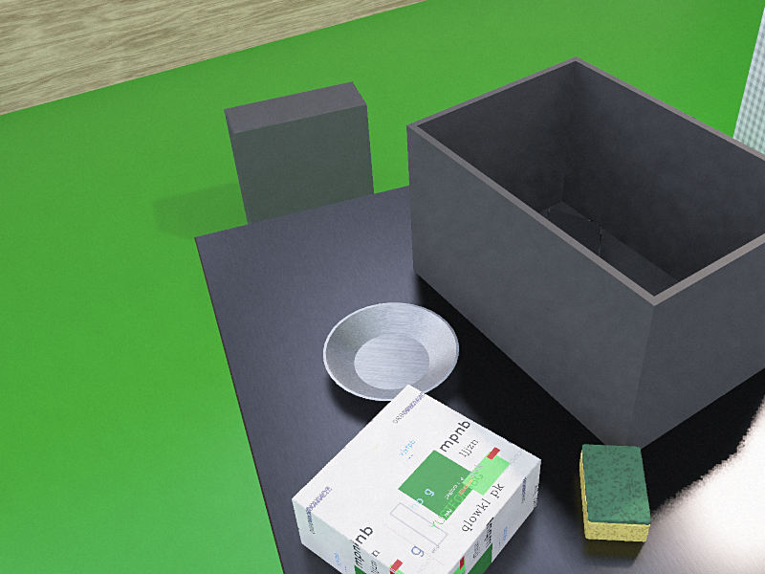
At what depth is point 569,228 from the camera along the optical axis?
1104 mm

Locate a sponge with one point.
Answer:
[614,493]

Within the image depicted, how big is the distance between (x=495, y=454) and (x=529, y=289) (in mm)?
189

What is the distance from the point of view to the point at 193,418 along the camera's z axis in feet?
7.265

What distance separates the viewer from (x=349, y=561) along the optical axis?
790 mm

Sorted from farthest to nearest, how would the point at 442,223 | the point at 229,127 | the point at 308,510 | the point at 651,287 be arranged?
the point at 229,127 → the point at 651,287 → the point at 442,223 → the point at 308,510

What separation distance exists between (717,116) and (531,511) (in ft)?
8.655

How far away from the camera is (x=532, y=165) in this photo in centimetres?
114.9

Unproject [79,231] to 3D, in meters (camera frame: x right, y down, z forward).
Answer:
(-0.991, -0.180, 2.837)

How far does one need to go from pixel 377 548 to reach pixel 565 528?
204 millimetres

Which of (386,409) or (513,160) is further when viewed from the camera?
(513,160)

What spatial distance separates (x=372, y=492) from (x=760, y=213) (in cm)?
51.5

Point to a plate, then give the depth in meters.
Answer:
(390, 350), 1.030 meters

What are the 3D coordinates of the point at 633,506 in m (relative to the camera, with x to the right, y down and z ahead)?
(0.236, 0.207, 0.816)

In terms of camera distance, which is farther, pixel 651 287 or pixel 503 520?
pixel 651 287

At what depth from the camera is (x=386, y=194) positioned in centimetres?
127.2

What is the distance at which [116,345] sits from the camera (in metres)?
2.430

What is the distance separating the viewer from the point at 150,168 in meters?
3.092

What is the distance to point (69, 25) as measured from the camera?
11.032 ft
